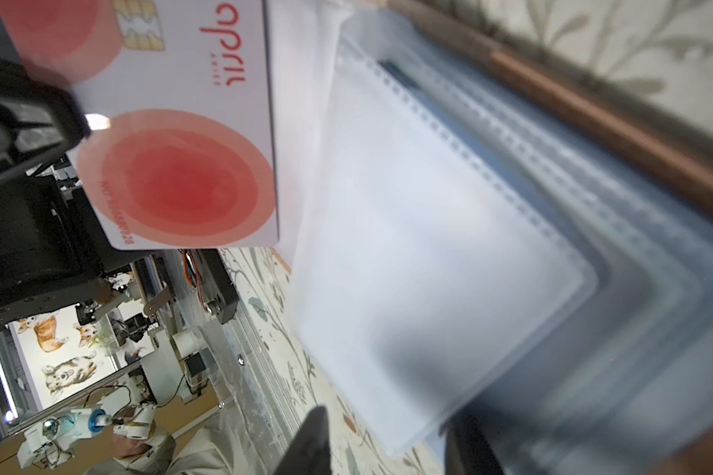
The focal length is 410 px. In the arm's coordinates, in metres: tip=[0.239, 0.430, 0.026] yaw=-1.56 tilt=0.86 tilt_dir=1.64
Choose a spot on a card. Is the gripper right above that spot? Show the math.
Card: pixel (151, 45)
Where the gripper would land: (414, 417)
Gap right in the image ≈ -0.069 m
Gap up in the image ≈ 0.073 m
Image right, in the arm's axes = (cos(yaw), sin(yaw)) = (cos(-1.56), sin(-1.56)) = (0.011, -1.000)
Image up, in the arm's axes = (-sin(yaw), cos(yaw)) = (1.000, 0.011)
Move = gap right × image right + gap up × image up = -0.069 × (0.011, -1.000) + 0.073 × (1.000, 0.011) = (0.072, 0.070) m
New position = tip + move = (0.239, 0.430) + (0.072, 0.070) = (0.311, 0.500) m
Length of the move = √(0.072² + 0.070²) = 0.100 m
Lined up (within 0.02 m)? 0.100 ≥ 0.02, so no
